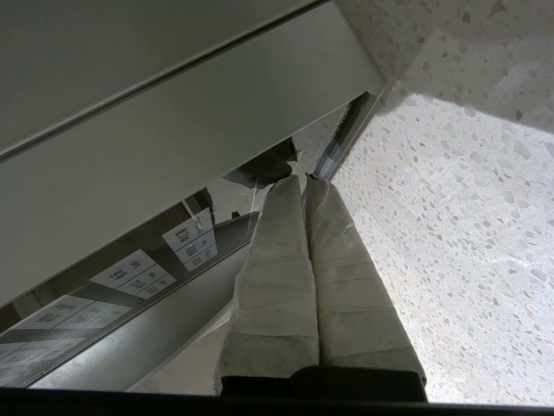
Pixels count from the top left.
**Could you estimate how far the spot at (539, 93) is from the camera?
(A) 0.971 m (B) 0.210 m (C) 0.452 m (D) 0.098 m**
D

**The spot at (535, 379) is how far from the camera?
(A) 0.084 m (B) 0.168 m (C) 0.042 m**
B

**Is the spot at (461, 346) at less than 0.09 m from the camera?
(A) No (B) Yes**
A

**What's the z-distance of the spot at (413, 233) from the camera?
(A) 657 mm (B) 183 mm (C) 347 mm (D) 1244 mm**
B

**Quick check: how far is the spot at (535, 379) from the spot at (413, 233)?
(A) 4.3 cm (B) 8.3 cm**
B

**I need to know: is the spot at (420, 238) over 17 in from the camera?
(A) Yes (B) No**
B

